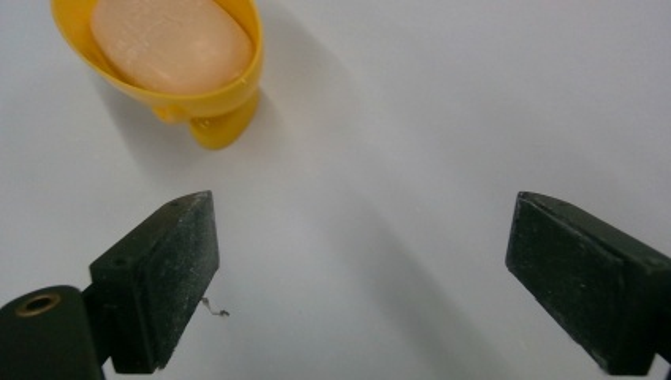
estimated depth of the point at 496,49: 193 mm.
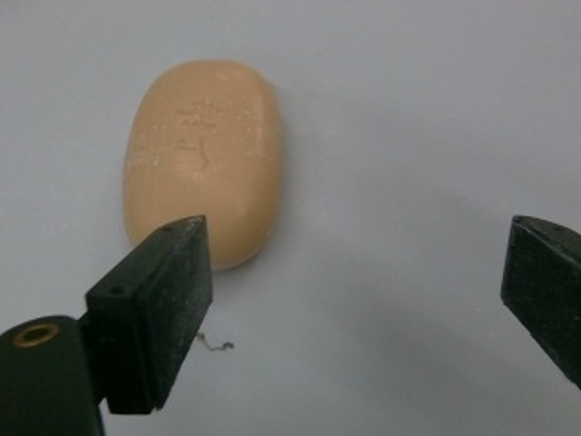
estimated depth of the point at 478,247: 137 mm.
